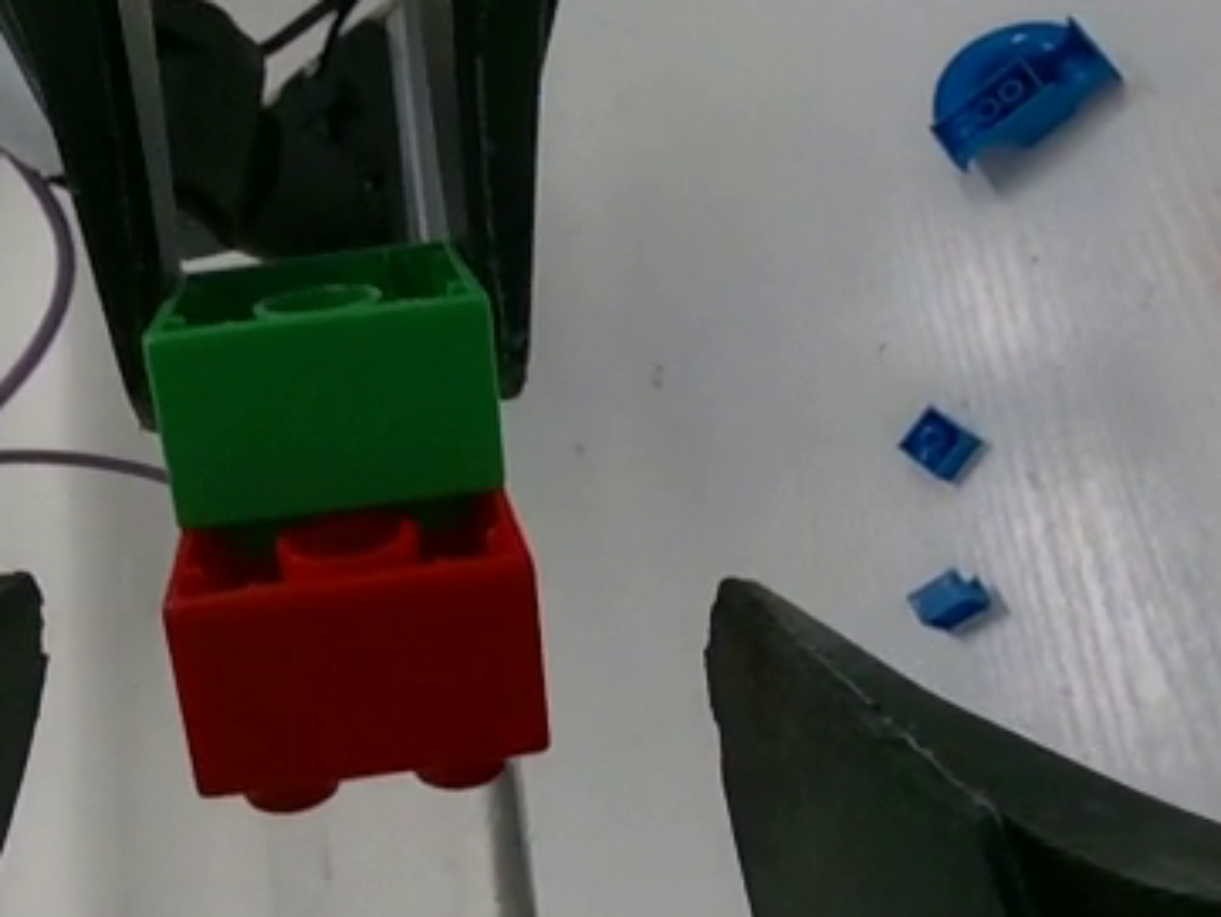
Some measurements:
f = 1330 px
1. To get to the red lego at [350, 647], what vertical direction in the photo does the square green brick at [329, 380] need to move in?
down
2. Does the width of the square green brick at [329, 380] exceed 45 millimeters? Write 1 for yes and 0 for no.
0
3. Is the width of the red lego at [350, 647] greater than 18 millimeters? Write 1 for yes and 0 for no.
1
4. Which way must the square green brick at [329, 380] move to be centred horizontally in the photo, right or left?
right
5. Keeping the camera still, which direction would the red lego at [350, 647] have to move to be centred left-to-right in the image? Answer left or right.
right
